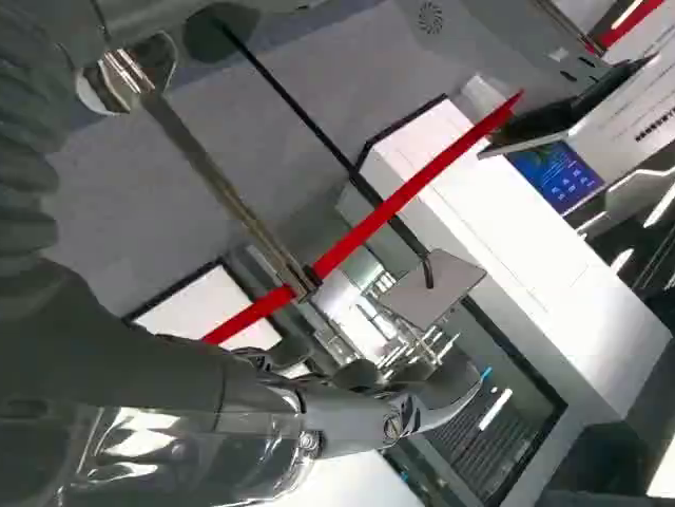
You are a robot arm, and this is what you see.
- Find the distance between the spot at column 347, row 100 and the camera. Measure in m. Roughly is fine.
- The spot at column 347, row 100 sits about 2.70 meters away.
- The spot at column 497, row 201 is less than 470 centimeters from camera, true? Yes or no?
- Yes
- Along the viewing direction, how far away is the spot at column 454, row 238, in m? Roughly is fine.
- 3.26 meters, roughly.
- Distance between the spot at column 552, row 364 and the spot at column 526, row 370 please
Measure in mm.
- My estimate is 261 millimeters.
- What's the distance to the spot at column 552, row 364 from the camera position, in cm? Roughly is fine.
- The depth is 317 centimeters.
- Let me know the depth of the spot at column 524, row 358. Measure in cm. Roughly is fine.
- Depth: 343 centimeters.
